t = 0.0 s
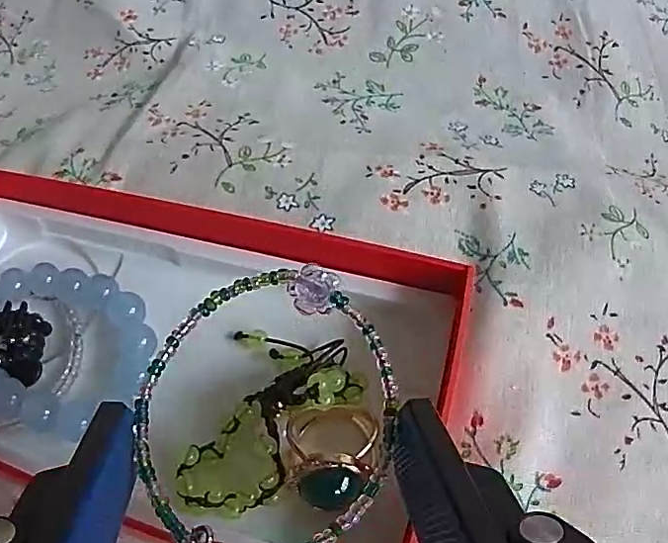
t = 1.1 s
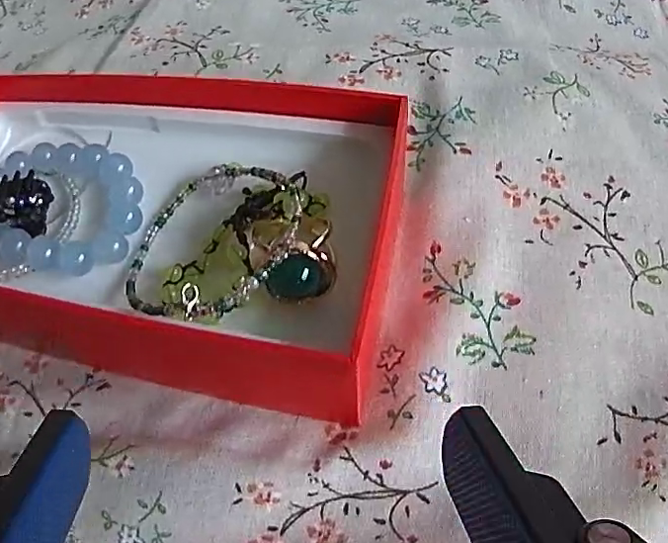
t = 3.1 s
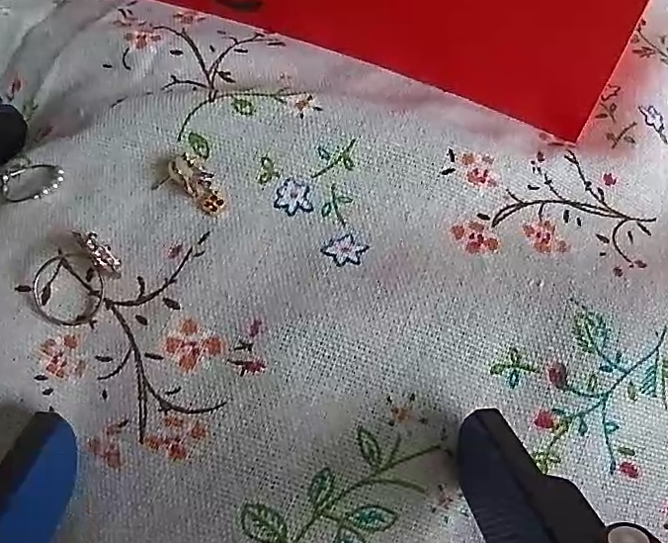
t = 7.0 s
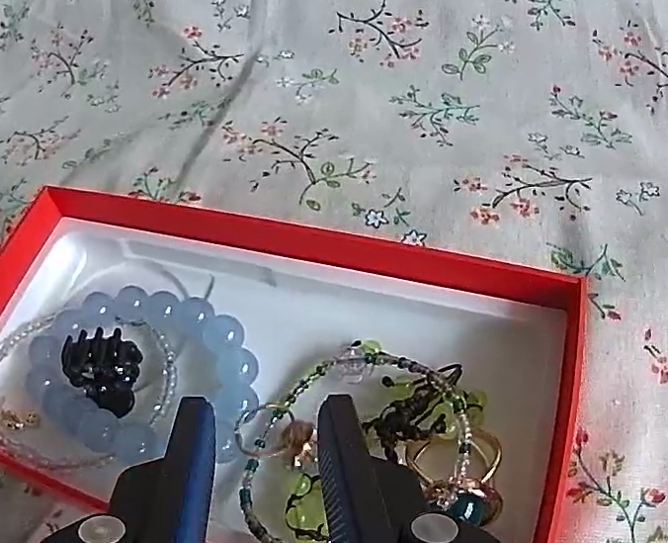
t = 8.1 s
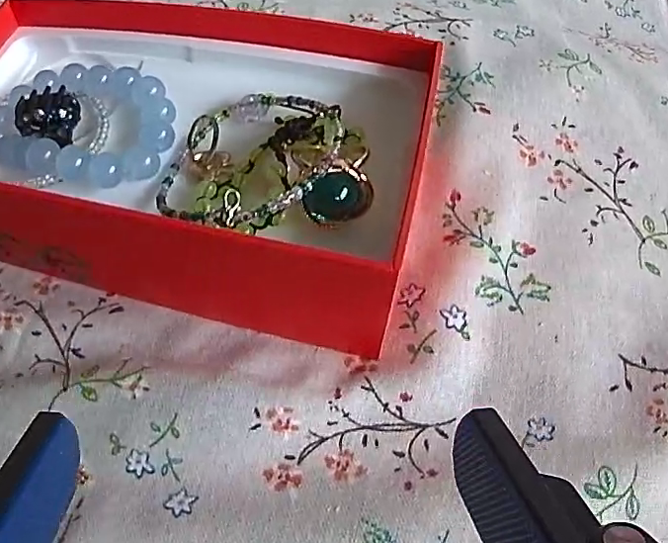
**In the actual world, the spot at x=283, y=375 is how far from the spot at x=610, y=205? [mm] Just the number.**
146

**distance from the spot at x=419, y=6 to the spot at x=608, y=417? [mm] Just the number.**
221

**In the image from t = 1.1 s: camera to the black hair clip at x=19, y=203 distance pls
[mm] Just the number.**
186

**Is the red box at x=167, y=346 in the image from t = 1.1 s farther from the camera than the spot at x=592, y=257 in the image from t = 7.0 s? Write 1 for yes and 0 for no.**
0

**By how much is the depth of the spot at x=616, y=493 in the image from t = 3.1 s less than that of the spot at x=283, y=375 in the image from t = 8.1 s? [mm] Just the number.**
70

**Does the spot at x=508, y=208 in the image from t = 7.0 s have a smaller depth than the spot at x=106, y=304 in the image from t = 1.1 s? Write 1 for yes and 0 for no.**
0

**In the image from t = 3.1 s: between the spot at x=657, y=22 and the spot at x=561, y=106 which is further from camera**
spot at x=657, y=22

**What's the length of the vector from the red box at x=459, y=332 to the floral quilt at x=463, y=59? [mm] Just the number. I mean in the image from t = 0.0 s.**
217

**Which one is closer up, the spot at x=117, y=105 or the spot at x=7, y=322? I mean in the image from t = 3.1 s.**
spot at x=7, y=322

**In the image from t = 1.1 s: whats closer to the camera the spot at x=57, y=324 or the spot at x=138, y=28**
spot at x=57, y=324

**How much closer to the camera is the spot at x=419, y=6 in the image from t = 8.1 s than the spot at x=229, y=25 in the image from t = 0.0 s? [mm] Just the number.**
47

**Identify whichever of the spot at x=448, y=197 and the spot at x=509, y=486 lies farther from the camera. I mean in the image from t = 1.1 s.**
spot at x=448, y=197

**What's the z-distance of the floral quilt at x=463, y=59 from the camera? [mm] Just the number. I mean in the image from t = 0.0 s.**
320

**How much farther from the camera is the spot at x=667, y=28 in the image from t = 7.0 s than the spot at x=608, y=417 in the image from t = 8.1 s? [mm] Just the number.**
115

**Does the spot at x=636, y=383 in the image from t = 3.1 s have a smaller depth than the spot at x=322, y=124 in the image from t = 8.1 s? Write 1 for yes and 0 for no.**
1

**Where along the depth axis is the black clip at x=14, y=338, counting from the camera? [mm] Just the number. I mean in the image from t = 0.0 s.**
160

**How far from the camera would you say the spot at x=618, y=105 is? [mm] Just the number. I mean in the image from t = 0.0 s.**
299

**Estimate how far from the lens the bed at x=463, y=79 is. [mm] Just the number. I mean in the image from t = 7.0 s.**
315

